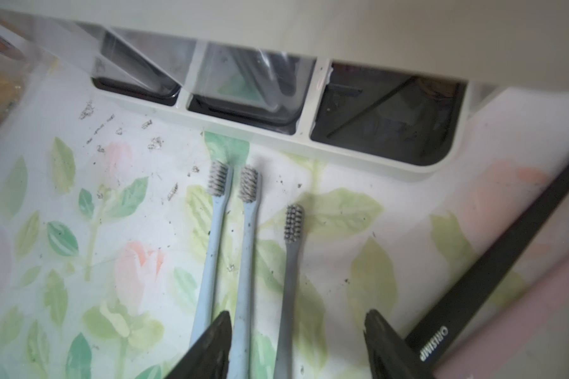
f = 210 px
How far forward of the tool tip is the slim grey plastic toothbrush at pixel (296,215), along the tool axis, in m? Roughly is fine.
~0.04 meters
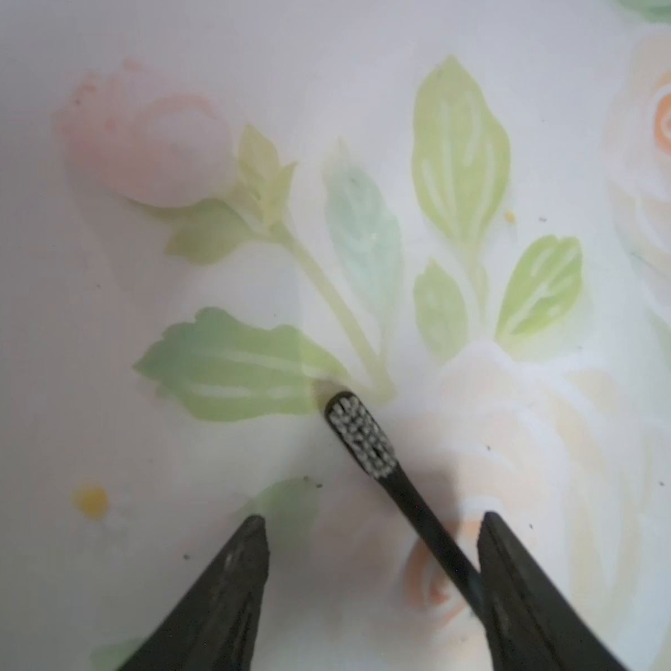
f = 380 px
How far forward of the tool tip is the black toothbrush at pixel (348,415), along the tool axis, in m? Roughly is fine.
~0.02 meters
